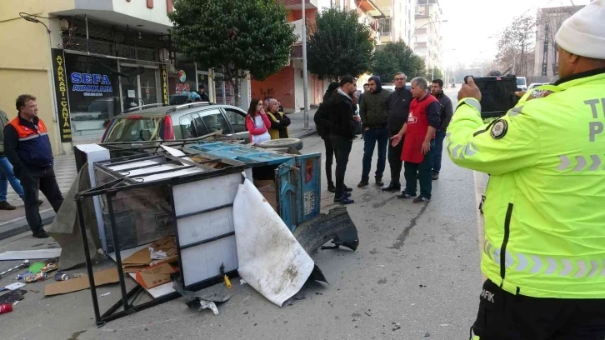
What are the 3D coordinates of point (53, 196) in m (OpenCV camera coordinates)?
(-3.26, 0.34, 5.69)

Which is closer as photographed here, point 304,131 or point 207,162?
point 207,162

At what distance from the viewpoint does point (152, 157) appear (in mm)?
4789

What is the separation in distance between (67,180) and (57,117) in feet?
12.7

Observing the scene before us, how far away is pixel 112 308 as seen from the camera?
3.48m

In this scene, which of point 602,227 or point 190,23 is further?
point 190,23

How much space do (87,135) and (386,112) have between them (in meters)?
9.63

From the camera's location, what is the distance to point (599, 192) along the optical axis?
4.65 feet

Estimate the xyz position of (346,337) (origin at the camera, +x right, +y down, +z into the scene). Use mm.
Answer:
(308, 1176, 3059)

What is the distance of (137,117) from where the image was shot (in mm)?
6703

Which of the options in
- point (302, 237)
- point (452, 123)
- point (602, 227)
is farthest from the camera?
point (302, 237)

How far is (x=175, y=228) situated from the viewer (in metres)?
3.55

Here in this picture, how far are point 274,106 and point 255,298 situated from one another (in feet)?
16.0

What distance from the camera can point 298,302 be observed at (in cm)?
358

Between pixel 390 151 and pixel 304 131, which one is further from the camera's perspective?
pixel 304 131

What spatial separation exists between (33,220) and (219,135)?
2.66 metres

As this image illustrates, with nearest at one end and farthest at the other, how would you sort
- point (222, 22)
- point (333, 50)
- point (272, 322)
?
1. point (272, 322)
2. point (222, 22)
3. point (333, 50)

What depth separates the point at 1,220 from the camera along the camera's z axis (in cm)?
616

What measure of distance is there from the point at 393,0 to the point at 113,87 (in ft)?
162

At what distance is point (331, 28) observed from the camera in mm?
22906

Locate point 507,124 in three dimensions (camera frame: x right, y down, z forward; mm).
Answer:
(703, -156, 1492)

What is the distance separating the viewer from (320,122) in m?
7.14

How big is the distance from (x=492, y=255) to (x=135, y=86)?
48.4ft
